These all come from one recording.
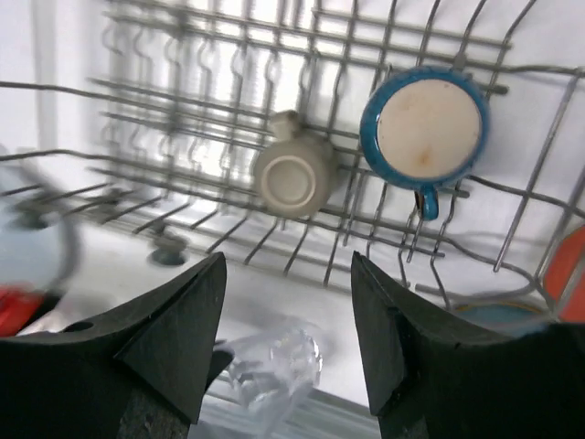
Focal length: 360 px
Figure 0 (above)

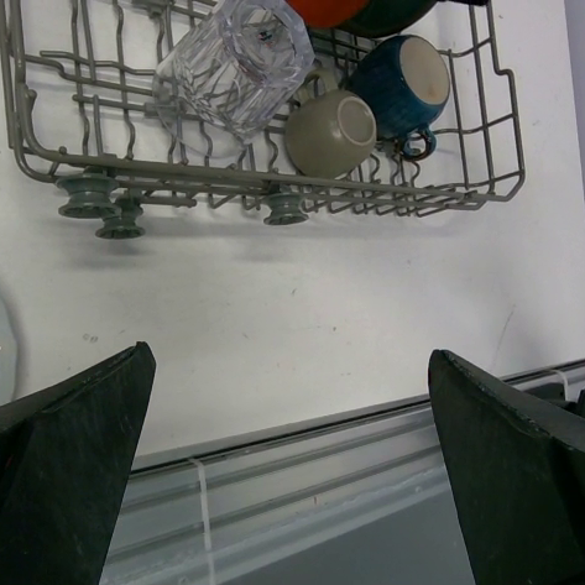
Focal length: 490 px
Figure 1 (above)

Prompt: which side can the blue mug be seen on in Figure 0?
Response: Right

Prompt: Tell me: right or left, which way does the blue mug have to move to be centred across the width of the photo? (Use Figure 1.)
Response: Left

